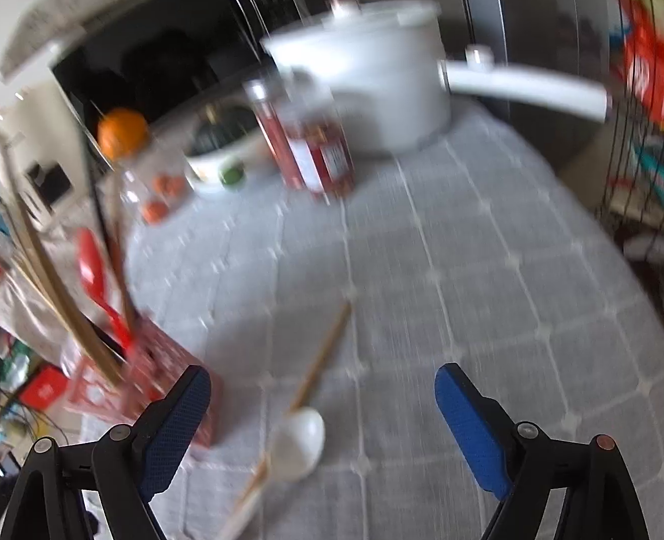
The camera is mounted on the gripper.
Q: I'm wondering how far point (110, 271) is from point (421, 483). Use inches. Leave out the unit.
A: 8.6
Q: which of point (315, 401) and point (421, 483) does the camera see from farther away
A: point (315, 401)
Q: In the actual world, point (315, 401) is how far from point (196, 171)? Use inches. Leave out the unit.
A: 13.4
